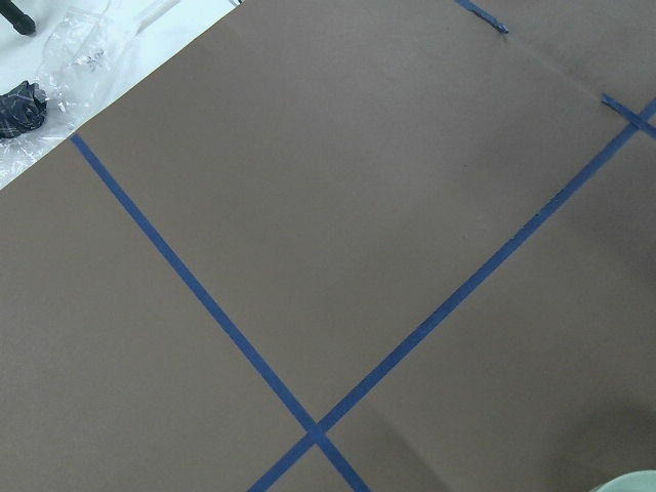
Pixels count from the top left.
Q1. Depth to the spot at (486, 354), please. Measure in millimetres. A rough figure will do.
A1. 387 mm

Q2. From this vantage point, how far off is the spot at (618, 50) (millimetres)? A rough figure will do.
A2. 467 mm

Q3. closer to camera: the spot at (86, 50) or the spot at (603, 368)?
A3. the spot at (603, 368)

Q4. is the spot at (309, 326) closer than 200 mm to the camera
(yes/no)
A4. no

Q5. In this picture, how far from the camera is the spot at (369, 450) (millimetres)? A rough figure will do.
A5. 373 mm

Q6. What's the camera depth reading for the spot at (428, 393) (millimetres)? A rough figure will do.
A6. 383 mm

